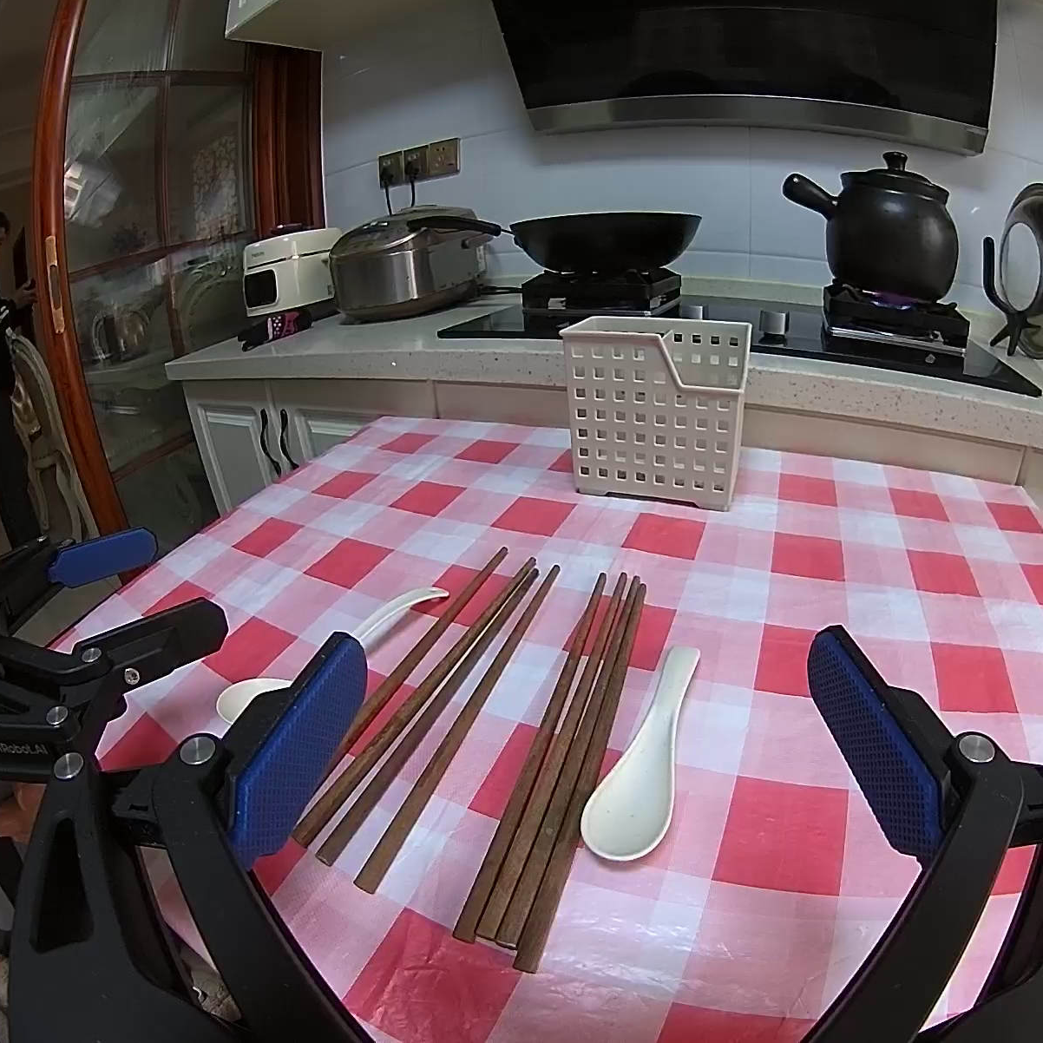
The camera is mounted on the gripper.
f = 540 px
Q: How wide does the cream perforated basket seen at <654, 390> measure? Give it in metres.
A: 0.142 metres.
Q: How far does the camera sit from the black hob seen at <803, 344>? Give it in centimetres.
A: 59.1 centimetres.
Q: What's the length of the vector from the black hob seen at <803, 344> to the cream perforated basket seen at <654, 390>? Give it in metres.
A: 0.287 metres.
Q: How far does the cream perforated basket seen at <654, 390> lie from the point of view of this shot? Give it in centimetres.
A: 41.7 centimetres.
